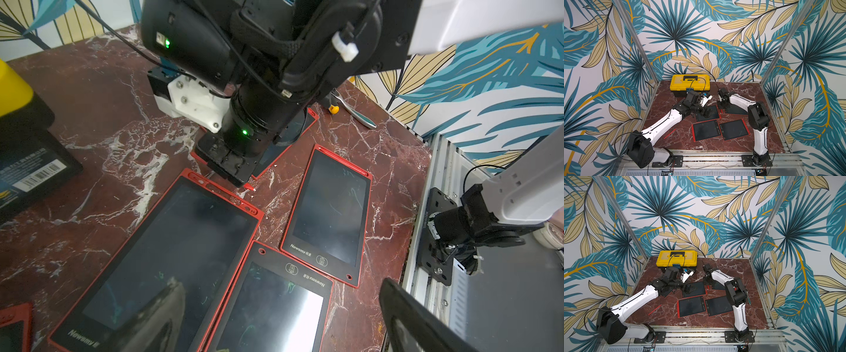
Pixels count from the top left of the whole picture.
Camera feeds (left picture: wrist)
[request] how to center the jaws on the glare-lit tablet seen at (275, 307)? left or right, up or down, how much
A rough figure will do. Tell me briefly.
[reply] Go 0 inches to the left and 7 inches down.
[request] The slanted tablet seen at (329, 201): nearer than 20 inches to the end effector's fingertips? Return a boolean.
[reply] True
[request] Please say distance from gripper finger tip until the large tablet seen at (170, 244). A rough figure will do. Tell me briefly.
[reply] I estimate 9 inches.
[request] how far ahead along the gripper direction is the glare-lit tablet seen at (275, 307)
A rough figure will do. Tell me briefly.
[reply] Approx. 4 inches.
